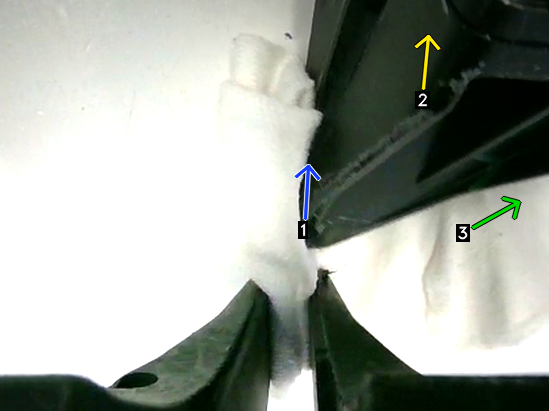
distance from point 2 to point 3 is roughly 0.100 metres
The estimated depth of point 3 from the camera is 0.151 metres.
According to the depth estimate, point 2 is 0.069 metres from the camera.
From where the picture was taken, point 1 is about 0.128 metres away.
